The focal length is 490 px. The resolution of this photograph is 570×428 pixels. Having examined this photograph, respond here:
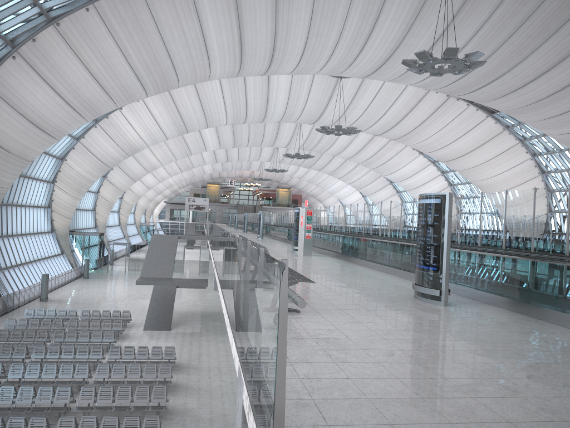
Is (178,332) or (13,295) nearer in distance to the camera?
(178,332)

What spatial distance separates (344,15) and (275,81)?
16.7m

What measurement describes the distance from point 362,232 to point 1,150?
20.6 m

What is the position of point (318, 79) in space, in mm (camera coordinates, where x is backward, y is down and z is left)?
(-44063, -11950, -2956)

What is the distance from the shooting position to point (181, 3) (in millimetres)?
24960

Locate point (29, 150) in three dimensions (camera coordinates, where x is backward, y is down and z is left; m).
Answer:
(-29.11, -3.76, 15.08)

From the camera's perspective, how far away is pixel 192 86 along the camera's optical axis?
42.6 meters

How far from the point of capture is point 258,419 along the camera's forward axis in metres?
3.01

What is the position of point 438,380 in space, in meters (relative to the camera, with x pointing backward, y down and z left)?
(-4.12, 1.39, -1.28)

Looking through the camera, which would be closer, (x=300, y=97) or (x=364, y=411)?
(x=364, y=411)

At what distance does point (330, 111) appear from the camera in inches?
1919

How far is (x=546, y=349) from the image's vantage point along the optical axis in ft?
17.9

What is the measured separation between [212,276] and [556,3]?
3879 cm

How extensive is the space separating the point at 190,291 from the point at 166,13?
23.5m

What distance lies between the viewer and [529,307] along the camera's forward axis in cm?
756

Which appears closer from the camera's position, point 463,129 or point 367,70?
point 367,70

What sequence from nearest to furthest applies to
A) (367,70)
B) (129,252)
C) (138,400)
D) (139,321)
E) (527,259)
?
(527,259) → (138,400) → (139,321) → (367,70) → (129,252)

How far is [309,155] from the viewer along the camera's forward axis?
59351mm

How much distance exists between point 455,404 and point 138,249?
51.0 metres

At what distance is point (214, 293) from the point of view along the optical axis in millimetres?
40719

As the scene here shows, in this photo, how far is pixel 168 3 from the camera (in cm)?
2476

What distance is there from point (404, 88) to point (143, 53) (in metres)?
26.1

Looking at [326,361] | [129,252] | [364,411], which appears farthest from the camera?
[129,252]
